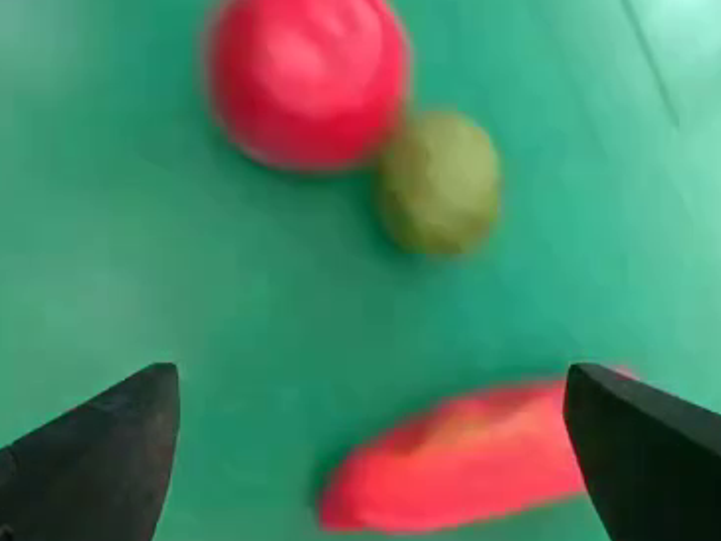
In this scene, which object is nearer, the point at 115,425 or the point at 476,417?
the point at 115,425

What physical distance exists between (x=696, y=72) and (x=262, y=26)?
8.41 inches

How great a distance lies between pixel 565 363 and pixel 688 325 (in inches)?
2.39

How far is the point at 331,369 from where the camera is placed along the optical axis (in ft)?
0.784

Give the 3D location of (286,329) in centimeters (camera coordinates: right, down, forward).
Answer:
(-2.8, 2.2, 23.8)

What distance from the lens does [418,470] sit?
21.1cm

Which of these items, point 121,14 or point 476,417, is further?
point 121,14

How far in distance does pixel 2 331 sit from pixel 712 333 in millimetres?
281

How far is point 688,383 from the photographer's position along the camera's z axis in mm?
273

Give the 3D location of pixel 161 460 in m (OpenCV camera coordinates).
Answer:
(-0.030, 0.029, 0.095)

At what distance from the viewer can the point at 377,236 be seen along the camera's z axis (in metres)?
0.253

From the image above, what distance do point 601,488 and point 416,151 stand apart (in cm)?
14.3

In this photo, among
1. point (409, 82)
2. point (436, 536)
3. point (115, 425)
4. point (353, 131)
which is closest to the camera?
point (115, 425)

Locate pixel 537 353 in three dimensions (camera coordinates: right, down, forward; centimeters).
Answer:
(7.0, 3.3, 26.0)

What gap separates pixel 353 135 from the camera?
0.706 ft

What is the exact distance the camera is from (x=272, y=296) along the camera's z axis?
23.9 cm

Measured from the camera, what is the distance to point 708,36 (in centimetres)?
30.9

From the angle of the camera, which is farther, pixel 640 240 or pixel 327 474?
pixel 640 240

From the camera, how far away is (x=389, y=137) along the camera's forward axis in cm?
22.6

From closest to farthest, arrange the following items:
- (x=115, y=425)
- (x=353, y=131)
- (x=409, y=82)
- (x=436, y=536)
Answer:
(x=115, y=425) → (x=353, y=131) → (x=436, y=536) → (x=409, y=82)

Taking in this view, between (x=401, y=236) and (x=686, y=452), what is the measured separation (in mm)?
154

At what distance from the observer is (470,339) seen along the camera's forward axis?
0.254 meters

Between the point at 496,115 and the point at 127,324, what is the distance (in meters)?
0.170
